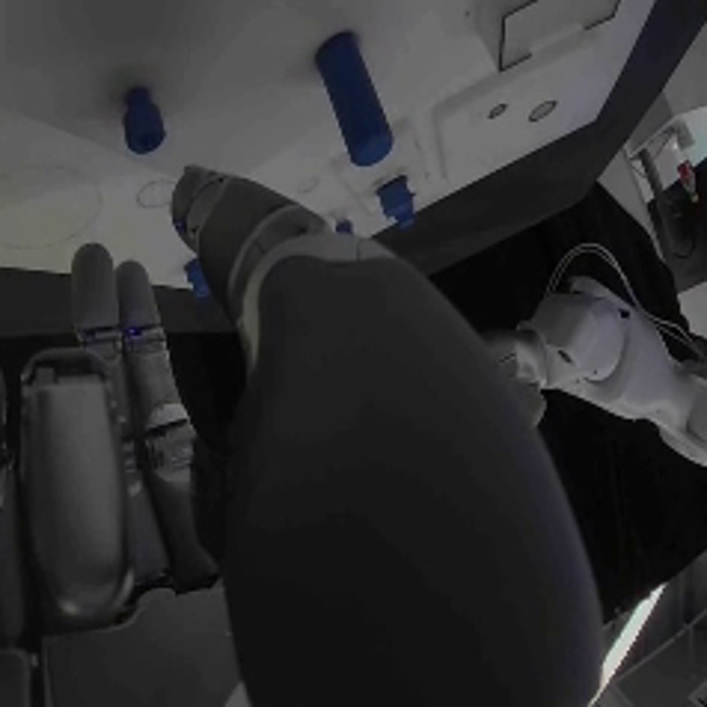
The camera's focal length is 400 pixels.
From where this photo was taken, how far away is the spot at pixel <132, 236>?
19.4 centimetres
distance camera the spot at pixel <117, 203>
15.9 centimetres
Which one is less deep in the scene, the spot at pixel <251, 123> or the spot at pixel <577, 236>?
The spot at pixel <251, 123>
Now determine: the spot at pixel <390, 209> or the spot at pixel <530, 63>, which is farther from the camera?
The spot at pixel <390, 209>
